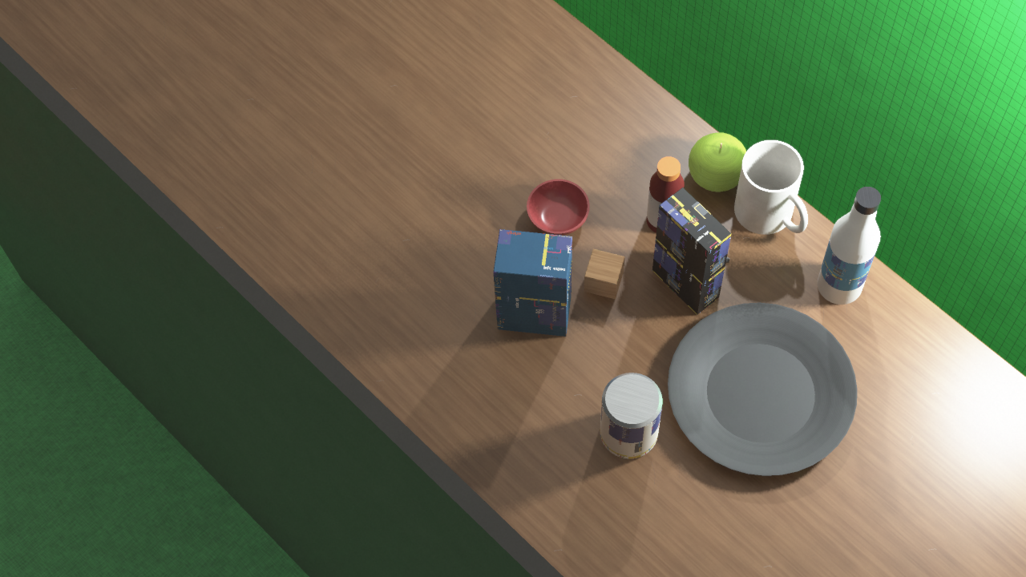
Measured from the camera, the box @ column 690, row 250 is 2.09 m away.
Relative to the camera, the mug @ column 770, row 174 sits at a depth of 2.27 m.
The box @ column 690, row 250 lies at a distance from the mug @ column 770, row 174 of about 0.24 m.
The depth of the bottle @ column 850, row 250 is 2.09 m.
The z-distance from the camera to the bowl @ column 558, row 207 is 2.29 m.
